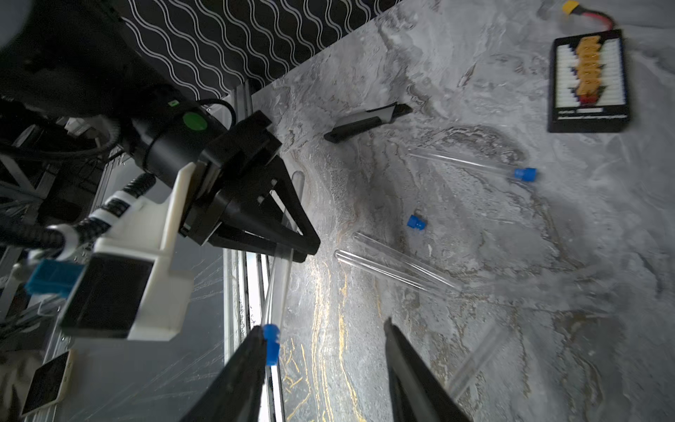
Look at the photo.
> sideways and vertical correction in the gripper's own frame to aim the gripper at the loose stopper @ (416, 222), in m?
0.115 metres right and 0.068 metres down.
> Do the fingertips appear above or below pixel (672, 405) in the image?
Above.
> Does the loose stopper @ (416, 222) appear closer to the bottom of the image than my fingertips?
No.
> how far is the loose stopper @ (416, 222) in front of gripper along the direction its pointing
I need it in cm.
20.9 centimetres.
